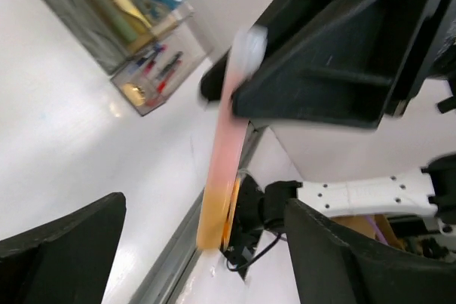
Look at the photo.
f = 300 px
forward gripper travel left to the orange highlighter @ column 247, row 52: 3.8 cm
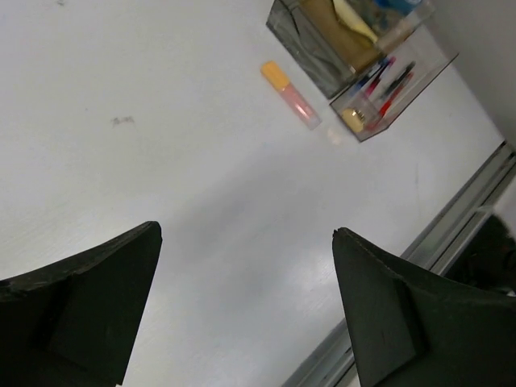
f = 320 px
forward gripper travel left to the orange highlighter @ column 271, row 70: 34.1 cm
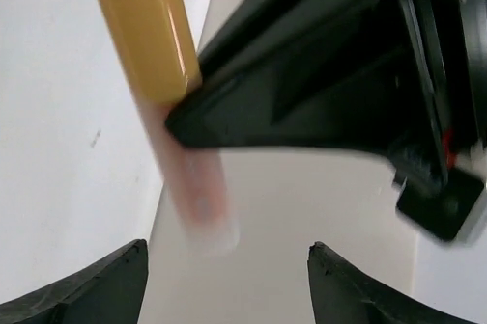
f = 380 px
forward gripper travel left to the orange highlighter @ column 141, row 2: 2.4 cm
